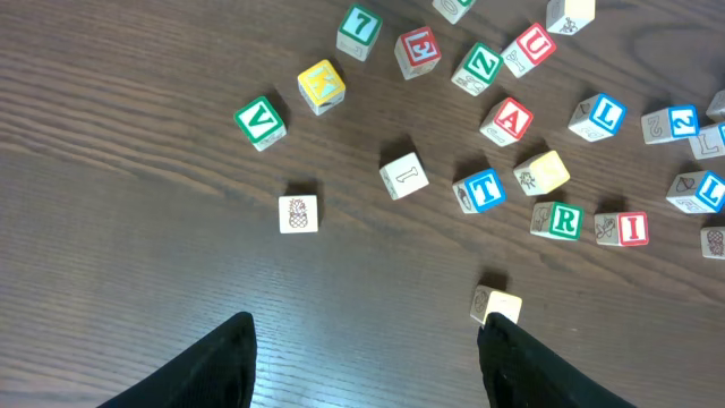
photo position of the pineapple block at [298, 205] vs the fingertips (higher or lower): higher
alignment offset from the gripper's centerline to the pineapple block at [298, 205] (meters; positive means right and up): (-0.053, -0.060)
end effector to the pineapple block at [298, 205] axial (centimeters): 19.7
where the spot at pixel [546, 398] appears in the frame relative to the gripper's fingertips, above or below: below
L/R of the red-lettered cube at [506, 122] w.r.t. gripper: right
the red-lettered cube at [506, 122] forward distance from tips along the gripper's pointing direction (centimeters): 25.2
